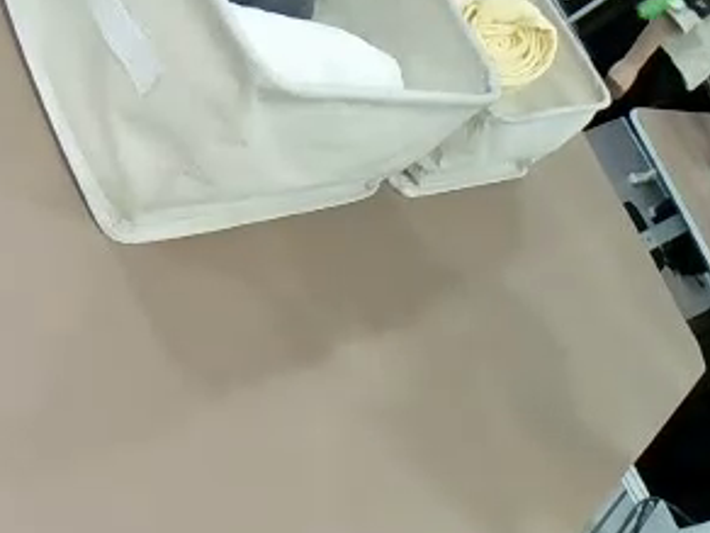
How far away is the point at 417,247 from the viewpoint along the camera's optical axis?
0.700 m

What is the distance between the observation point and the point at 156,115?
440mm

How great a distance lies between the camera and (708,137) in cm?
248.4

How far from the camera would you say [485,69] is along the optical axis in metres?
0.628

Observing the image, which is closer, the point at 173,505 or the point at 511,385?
the point at 173,505

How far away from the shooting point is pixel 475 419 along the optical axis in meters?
0.644

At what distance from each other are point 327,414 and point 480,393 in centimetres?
17.9

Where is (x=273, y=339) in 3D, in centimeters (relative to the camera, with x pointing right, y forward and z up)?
(-4.9, 52.3, -4.3)

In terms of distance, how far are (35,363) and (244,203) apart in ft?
0.581

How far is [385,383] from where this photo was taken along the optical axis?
58.4cm

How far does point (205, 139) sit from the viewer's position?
43.3cm

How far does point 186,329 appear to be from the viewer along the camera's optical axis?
474 millimetres

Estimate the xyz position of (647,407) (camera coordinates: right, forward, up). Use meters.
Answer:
(0.314, 0.905, -0.151)

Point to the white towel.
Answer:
[329, 59]

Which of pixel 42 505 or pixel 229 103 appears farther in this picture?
pixel 229 103

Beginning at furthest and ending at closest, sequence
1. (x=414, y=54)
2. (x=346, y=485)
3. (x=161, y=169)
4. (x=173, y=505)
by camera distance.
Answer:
(x=414, y=54) > (x=346, y=485) > (x=161, y=169) > (x=173, y=505)

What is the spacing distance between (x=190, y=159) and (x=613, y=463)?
1.719ft

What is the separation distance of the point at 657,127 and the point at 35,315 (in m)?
1.916
